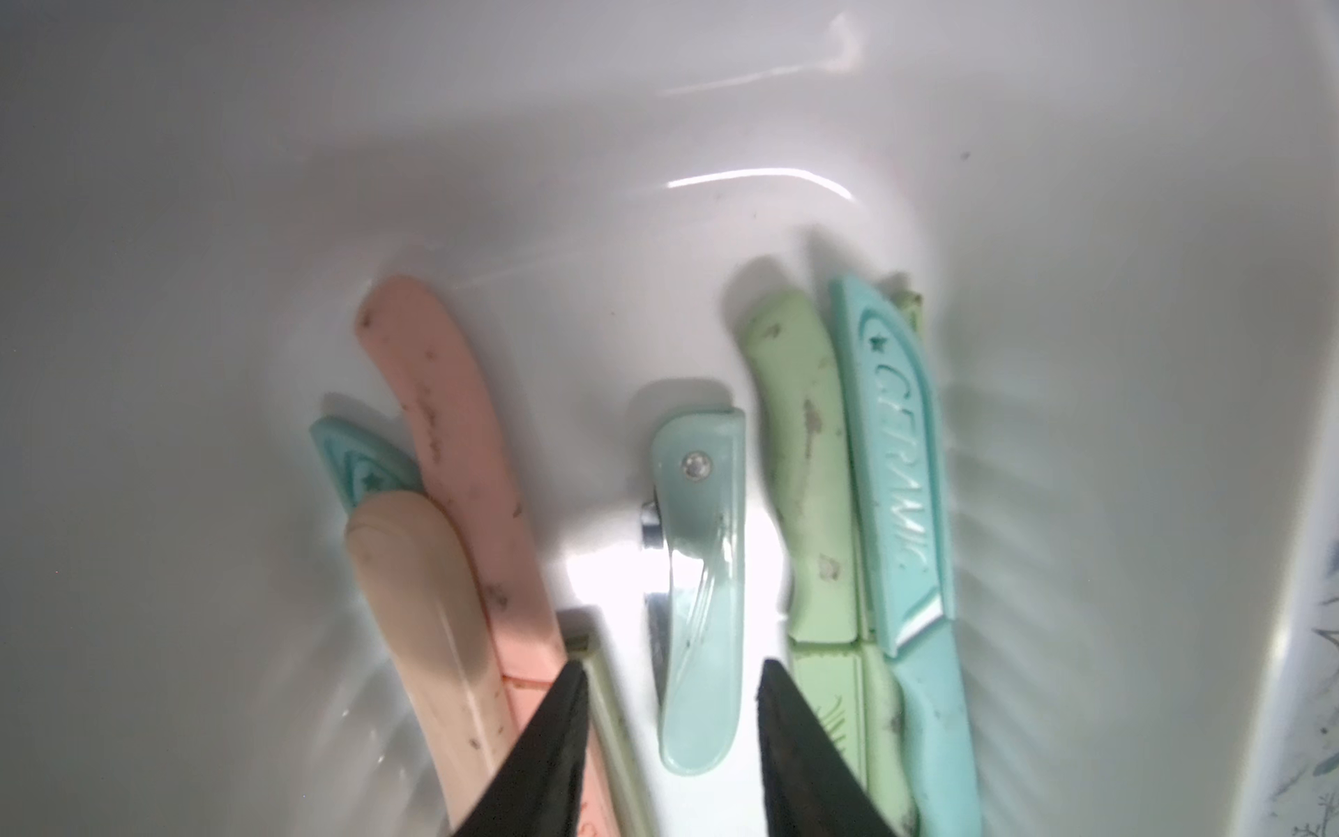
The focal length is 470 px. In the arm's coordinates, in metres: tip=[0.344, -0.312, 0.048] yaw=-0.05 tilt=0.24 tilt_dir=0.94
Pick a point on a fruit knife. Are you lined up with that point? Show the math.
Fruit knife: pixel (699, 551)
Going straight down, the gripper lands at: (656, 600)
Error right in the picture: about 0.010 m
Error up in the picture: about 0.015 m
Picture right, in the arm's axes = (cos(yaw), sin(yaw)) = (cos(-0.05), sin(-0.05)) = (0.999, -0.050)
Picture up, in the arm's axes = (-sin(yaw), cos(yaw)) = (0.050, 0.999)
Move = error right * picture right + error up * picture up = 0.010 * (0.999, -0.050) + 0.015 * (0.050, 0.999) = (0.011, 0.014) m
New position = tip + move = (0.344, -0.312) + (0.011, 0.014) = (0.355, -0.298) m
Distance to move = sqrt(0.011^2 + 0.014^2) = 0.018 m
Lined up (within 0.02 m)? 0.018 < 0.02, so yes
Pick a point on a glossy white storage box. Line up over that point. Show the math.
Glossy white storage box: pixel (289, 181)
Going straight down, the gripper lands at: (656, 600)
Error right in the picture: about -0.069 m
Error up in the picture: about 0.092 m
Picture right, in the arm's axes = (cos(yaw), sin(yaw)) = (cos(-0.05), sin(-0.05)) = (0.999, -0.050)
Picture up, in the arm's axes = (-sin(yaw), cos(yaw)) = (0.050, 0.999)
Move = error right * picture right + error up * picture up = -0.069 * (0.999, -0.050) + 0.092 * (0.050, 0.999) = (-0.064, 0.095) m
New position = tip + move = (0.344, -0.312) + (-0.064, 0.095) = (0.280, -0.217) m
Distance to move = sqrt((-0.064)^2 + 0.095^2) = 0.115 m
Already lined up (within 0.02 m)? 0.115 >= 0.02, so no
